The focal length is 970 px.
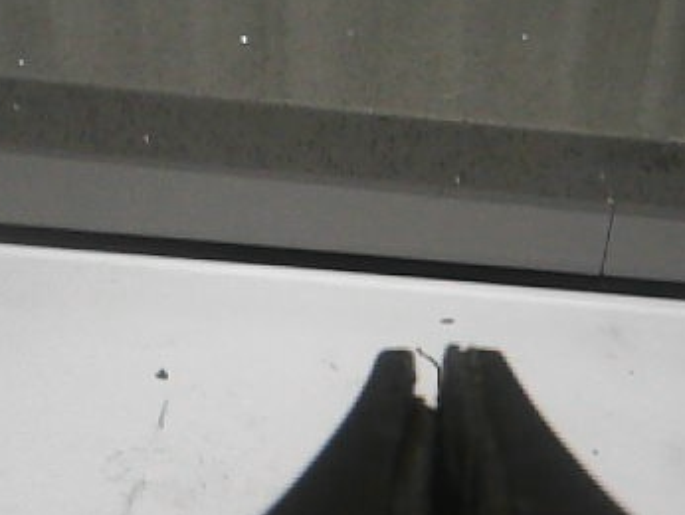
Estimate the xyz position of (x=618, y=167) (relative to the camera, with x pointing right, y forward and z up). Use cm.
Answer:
(14.8, 50.7, 4.8)

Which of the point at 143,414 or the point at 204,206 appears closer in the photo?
the point at 143,414

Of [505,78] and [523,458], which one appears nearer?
[523,458]

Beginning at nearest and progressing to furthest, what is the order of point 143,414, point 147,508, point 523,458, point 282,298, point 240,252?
point 523,458, point 147,508, point 143,414, point 282,298, point 240,252

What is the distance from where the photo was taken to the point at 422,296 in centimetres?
53.2

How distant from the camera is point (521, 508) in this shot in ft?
0.265

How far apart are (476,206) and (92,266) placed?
0.689 feet

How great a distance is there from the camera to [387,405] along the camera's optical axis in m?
0.106

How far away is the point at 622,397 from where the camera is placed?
45.4 cm

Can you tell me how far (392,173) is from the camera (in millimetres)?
524

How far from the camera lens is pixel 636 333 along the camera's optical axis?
1.660 ft

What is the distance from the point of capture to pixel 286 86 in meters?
0.538

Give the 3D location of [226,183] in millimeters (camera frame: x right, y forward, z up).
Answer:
(-63, 539, 41)

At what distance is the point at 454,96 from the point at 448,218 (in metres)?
0.071

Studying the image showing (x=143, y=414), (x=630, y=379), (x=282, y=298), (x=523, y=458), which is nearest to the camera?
(x=523, y=458)

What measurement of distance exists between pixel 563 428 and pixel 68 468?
0.206m

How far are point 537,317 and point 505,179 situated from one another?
77mm

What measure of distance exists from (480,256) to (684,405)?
0.146 metres

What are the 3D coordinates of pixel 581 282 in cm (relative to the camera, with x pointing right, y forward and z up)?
(13.7, 54.8, -1.5)

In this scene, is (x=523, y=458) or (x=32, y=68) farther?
(x=32, y=68)

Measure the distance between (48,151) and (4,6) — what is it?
159mm

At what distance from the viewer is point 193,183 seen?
54.1cm

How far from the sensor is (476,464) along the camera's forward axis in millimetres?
92
